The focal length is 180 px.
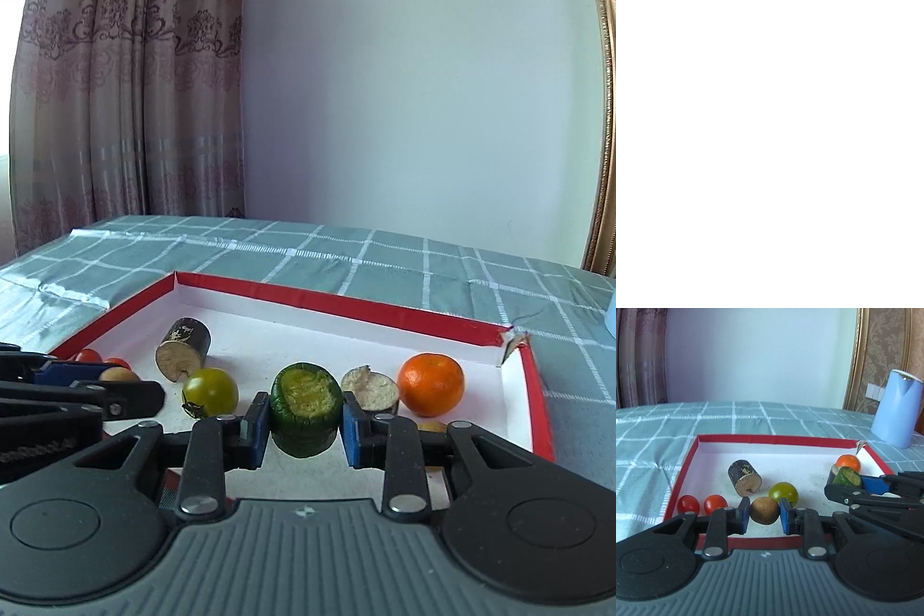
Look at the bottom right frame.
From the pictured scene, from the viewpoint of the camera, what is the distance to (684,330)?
2.656 feet

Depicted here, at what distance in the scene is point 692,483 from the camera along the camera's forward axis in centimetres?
21.9

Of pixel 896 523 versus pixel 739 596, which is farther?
pixel 896 523

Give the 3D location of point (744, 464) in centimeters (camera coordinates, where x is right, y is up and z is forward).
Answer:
(-3.2, -0.3, 21.7)

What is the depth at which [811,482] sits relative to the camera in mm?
255

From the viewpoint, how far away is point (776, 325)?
812 millimetres

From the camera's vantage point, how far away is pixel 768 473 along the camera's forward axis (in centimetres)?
26.2

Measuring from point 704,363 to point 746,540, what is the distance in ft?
3.77

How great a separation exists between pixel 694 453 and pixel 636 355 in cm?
102.2

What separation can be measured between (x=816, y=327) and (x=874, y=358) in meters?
0.39

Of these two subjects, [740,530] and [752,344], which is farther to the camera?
[752,344]

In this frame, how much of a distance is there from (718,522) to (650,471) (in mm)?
212

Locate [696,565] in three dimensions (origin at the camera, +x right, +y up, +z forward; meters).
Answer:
(-0.026, -0.037, 0.050)

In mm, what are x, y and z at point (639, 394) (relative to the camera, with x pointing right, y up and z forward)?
(-822, 419, 825)

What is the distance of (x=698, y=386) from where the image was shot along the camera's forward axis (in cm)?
104.1

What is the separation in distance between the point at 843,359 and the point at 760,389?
565mm

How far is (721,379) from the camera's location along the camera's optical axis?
101.6cm

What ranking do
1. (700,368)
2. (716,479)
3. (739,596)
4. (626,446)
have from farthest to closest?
(700,368), (626,446), (716,479), (739,596)

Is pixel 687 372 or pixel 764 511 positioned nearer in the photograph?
pixel 764 511

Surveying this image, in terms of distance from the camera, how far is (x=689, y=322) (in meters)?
0.78

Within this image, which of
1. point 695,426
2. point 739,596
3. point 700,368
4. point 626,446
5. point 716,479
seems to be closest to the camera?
point 739,596

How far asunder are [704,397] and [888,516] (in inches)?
47.74

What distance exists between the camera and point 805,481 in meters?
0.26
